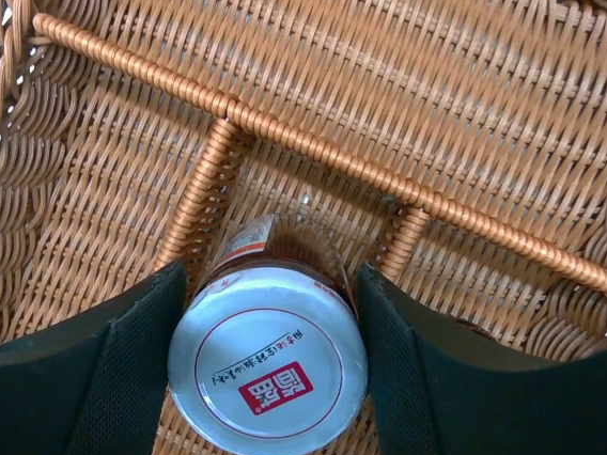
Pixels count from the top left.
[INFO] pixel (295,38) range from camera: 20.2 cm.
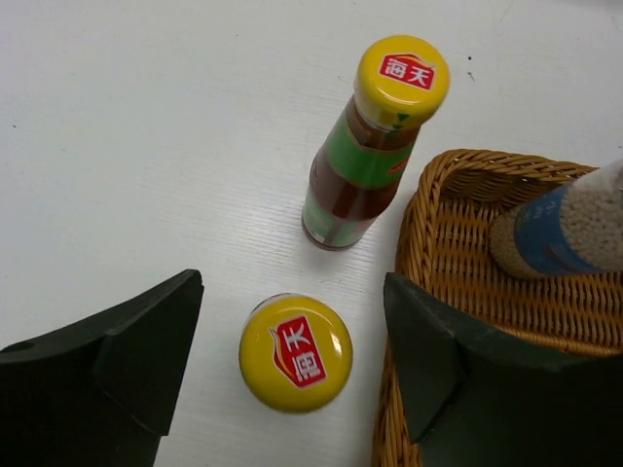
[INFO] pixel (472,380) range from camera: 6.8 cm.
